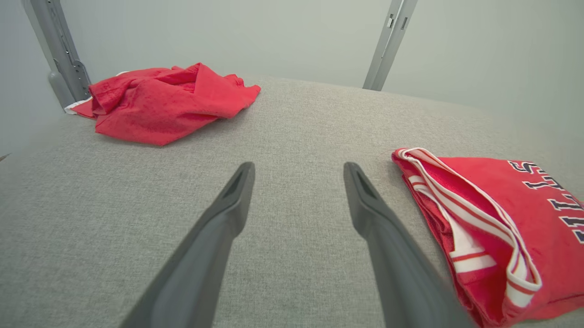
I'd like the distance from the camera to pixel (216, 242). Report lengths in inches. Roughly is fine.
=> 3 in
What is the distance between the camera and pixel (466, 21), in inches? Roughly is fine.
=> 27 in
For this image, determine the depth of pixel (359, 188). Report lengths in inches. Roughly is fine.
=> 3 in
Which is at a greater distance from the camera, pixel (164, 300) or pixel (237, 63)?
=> Pixel (237, 63)
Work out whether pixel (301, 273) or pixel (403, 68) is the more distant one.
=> Pixel (403, 68)
